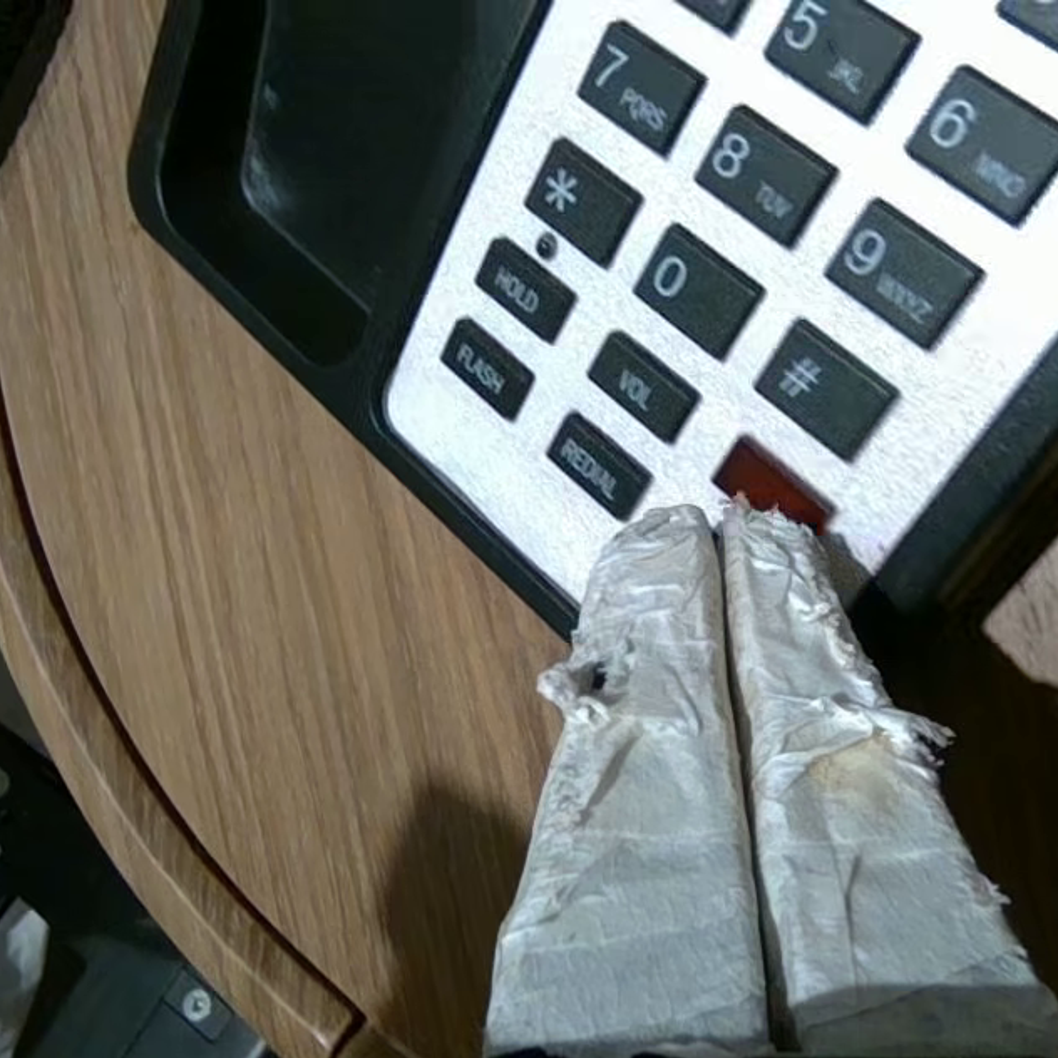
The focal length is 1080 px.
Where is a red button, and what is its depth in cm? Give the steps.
Pixel: (754, 474)
Edges: (726, 458), (815, 529)
Size in pixels = √((815 − 726)² + (529 − 458)²) = 114 px
True size ≈ 1.4 cm
Distance from the camera = focal length × true size ÷ size in pixels = 1080 × 1.4 ÷ 114 = 13.3 cm
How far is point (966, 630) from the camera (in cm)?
15.6
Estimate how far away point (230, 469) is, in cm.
22.4
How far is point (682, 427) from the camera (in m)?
0.138
